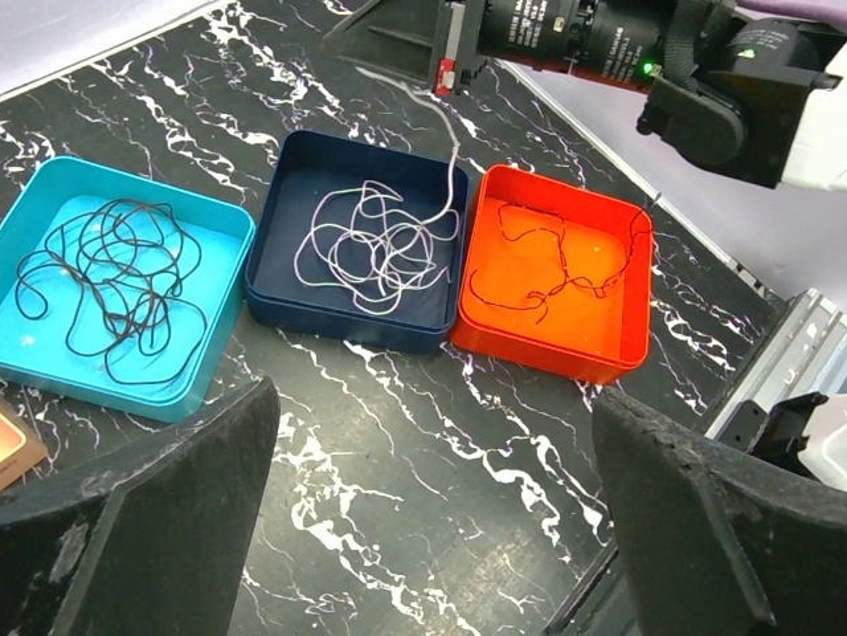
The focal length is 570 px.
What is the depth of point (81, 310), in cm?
48.5
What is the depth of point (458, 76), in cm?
32.7
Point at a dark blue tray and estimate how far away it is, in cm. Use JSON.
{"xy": [327, 164], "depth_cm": 59.1}
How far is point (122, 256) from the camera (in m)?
0.512
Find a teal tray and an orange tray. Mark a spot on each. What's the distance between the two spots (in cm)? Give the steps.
Teal tray: at (11, 345), depth: about 46.3 cm
Orange tray: at (596, 330), depth: about 59.1 cm
Difference across the image: about 51.2 cm
Depth difference = 59.1 - 46.3 = 12.8 cm
Straight-line distance = sqrt(difference across the image^2 + depth difference^2) = sqrt(51.2^2 + 12.8^2) = 52.8 cm
